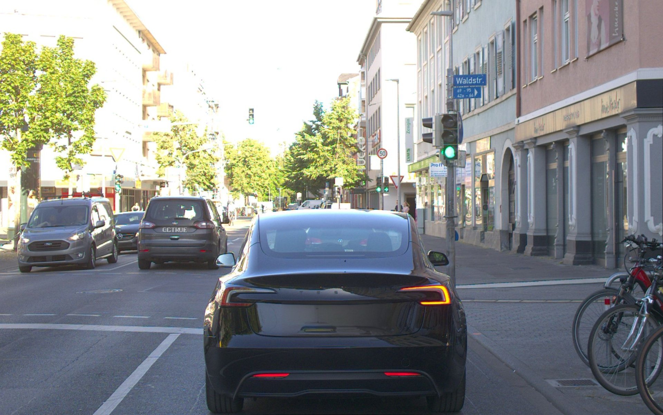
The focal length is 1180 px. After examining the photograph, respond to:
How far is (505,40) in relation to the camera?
1528 inches

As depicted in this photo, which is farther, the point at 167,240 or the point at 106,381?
the point at 167,240

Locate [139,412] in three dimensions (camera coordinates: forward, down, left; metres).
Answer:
(8.59, 1.51, 1.38)

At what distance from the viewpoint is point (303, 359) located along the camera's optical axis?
7.44 m

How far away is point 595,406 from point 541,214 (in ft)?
79.9

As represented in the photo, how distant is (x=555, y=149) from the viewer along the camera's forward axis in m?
32.6

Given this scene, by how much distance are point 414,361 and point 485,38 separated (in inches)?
1474

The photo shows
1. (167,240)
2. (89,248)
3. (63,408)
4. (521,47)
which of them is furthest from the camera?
(521,47)

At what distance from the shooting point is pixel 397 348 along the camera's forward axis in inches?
292

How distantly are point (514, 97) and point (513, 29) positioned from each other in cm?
226

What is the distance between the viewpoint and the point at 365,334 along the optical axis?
24.7ft

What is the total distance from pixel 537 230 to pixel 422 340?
2744cm

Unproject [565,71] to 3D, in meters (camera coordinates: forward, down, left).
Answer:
(30.38, -3.35, -6.06)

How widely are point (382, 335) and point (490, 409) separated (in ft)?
5.45

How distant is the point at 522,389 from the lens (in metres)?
9.71

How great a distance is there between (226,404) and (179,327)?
6.31m

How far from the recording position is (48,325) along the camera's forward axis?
47.5 feet

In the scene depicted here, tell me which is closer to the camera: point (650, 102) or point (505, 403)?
point (505, 403)

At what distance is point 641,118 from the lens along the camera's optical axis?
23053 mm

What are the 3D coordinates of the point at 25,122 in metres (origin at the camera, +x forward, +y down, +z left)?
(39.61, -2.68, 10.17)

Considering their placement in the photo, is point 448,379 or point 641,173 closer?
point 448,379

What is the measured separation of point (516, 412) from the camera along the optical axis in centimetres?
866

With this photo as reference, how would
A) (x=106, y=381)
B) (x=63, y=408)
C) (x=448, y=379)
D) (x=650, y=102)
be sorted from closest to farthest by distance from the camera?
1. (x=448, y=379)
2. (x=63, y=408)
3. (x=106, y=381)
4. (x=650, y=102)
